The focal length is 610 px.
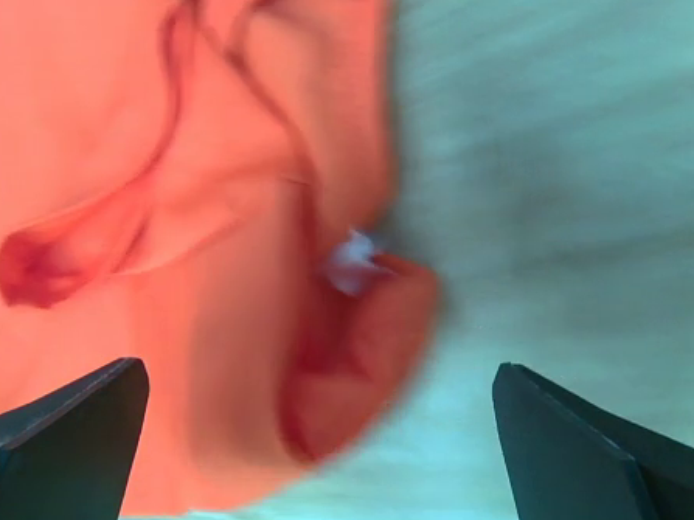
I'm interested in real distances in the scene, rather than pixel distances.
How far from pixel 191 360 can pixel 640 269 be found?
0.155m

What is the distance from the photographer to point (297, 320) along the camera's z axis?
7.46 inches

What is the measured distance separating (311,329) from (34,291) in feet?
0.432

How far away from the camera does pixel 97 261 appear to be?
0.246 meters

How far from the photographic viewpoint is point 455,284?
180mm

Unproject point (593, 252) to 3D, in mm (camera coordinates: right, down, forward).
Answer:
(64, -2, 160)

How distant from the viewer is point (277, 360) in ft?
0.632

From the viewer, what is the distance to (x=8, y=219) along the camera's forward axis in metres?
0.298

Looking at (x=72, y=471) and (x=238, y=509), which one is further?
(x=238, y=509)

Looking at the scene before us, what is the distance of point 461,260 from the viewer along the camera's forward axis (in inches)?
7.03

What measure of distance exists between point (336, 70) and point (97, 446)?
0.121m

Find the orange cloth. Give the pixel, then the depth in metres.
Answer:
[107,165], 0.251 metres

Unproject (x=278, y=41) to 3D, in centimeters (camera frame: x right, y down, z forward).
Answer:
(-2.0, -6.4, 18.4)

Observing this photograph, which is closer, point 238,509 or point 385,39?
point 385,39

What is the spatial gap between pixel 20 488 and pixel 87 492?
27 mm

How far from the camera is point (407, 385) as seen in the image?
0.626 feet

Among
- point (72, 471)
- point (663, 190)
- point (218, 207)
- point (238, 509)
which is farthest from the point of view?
point (238, 509)

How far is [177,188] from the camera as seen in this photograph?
214 mm
